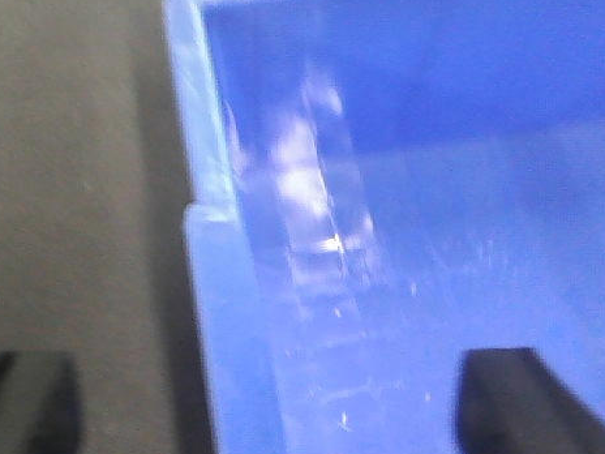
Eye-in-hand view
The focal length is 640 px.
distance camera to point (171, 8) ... 26 centimetres
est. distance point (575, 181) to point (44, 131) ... 36 centimetres
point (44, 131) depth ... 44 centimetres
